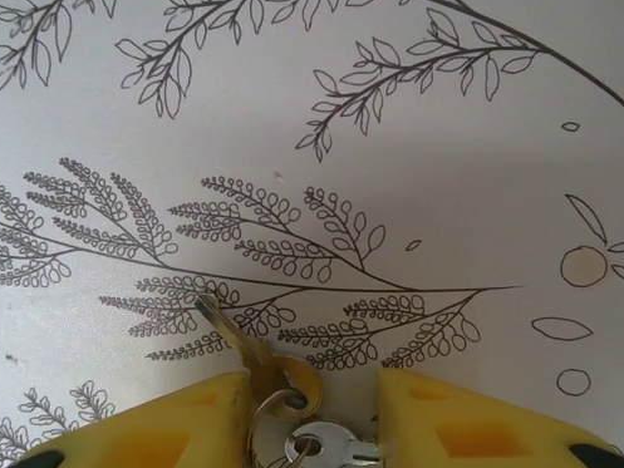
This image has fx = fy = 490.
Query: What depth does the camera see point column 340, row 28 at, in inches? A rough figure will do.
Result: About 3 inches
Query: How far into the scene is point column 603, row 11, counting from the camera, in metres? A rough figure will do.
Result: About 0.08 metres
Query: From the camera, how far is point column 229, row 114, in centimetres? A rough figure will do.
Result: About 8 centimetres
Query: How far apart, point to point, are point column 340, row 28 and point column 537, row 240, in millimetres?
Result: About 51 millimetres
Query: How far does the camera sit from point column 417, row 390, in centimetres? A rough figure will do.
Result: About 8 centimetres
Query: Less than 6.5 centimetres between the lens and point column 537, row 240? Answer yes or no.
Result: No
